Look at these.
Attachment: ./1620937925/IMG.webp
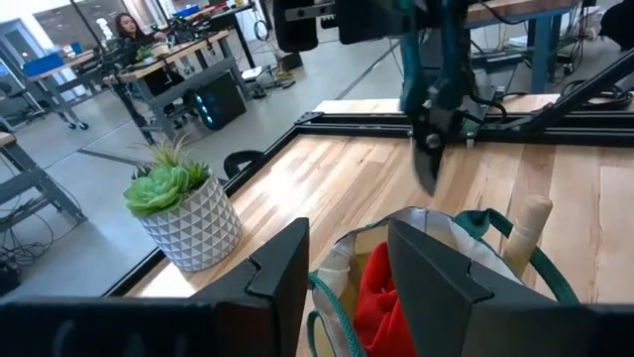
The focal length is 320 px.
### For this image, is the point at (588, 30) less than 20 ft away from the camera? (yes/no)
yes

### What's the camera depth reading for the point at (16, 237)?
8.6 ft

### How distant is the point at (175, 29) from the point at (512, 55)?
10.5 ft

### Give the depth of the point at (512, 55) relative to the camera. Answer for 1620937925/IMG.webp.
7.5 ft

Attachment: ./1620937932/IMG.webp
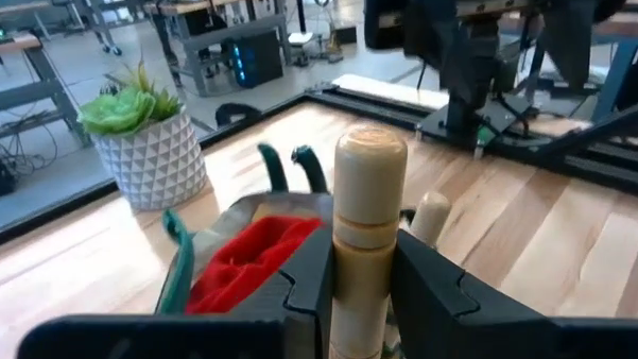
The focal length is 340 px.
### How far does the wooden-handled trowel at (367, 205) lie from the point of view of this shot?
0.3 ft

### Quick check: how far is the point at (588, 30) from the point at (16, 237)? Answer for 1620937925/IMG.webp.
15.9 ft

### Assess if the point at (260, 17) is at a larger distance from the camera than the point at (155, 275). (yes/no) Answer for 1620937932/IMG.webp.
yes

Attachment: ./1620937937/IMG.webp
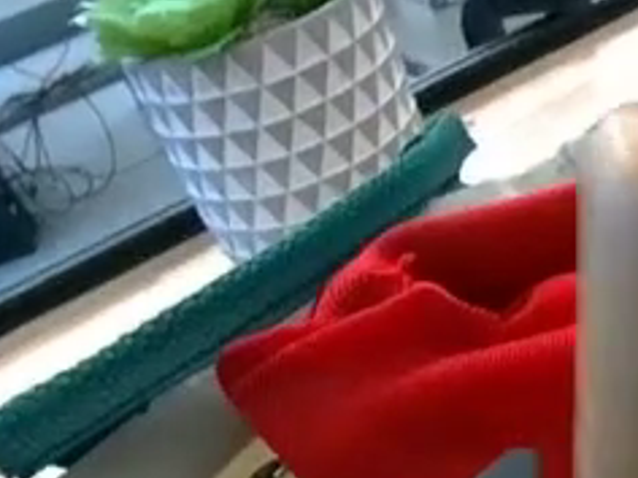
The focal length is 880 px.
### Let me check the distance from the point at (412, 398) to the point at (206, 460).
0.3 ft

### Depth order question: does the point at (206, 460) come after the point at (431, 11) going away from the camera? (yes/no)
no

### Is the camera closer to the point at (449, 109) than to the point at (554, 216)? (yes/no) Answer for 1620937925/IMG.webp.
yes

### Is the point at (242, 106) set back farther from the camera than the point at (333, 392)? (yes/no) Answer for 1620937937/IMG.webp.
yes

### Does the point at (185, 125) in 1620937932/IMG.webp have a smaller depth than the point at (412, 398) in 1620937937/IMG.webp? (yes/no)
no

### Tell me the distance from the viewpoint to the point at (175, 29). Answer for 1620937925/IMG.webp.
11.1 ft

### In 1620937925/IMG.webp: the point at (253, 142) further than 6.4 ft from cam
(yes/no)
yes

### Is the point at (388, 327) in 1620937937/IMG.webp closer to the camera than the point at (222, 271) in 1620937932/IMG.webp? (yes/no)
yes

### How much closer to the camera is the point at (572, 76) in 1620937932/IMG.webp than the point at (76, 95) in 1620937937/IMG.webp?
10.3 ft

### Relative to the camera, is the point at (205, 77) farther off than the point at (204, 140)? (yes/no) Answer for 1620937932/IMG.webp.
yes

